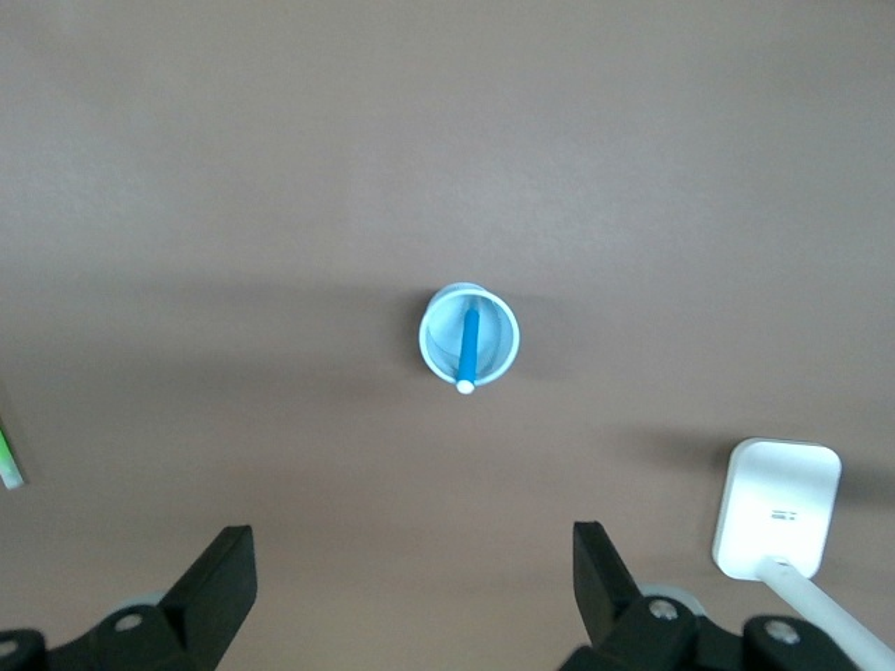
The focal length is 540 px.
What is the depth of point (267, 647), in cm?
64.9
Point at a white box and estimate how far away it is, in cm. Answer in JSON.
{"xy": [778, 505], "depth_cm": 60.2}
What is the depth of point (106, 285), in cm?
57.2
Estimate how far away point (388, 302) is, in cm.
57.9
